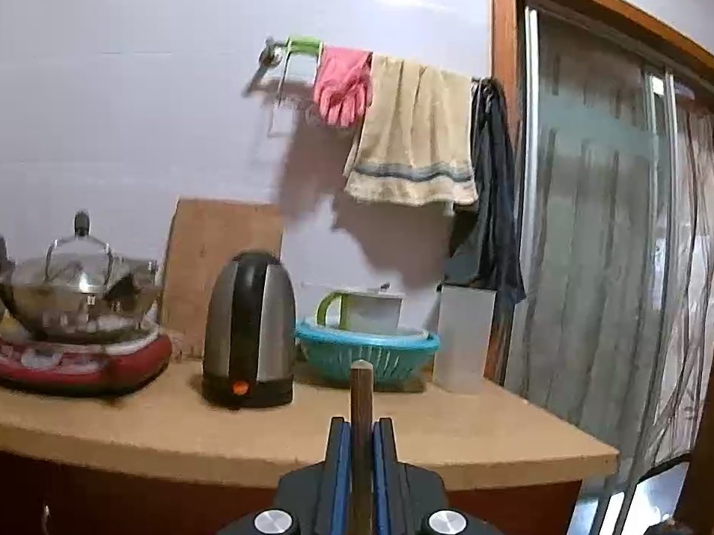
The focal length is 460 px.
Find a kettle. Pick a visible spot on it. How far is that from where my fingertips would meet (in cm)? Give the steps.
Where the fingertips would meet: pixel (360, 439), depth ~ 13.1 cm
Kettle: pixel (251, 304), depth ~ 63.6 cm
Ahead = object depth - fingertip depth = 63.6 - 13.1 = 50.5 cm
Right of the fingertips ~ -15.3 cm
Down from the fingertips ~ -5.5 cm
Distance = sqrt(ahead**2 + right**2 + down**2) = sqrt(50.5**2 + (-15.3)**2 + (-5.5)**2) = 53.1 cm
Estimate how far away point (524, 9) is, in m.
1.193
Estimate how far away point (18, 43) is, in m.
0.840
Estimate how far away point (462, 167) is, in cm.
99.8
